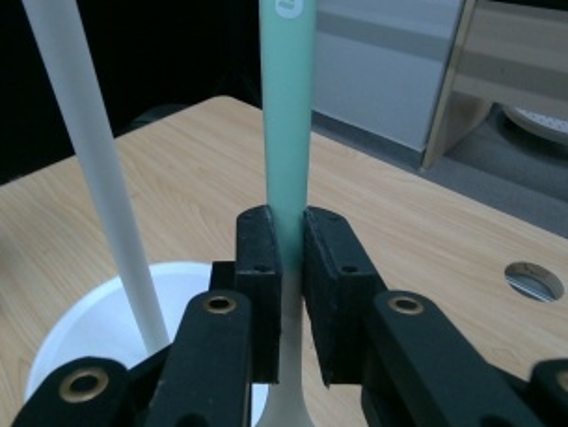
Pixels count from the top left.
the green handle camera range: 87 mm.
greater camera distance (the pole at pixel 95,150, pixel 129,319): Pixel 129,319.
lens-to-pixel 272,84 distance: 85 mm.
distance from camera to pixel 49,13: 143 mm.
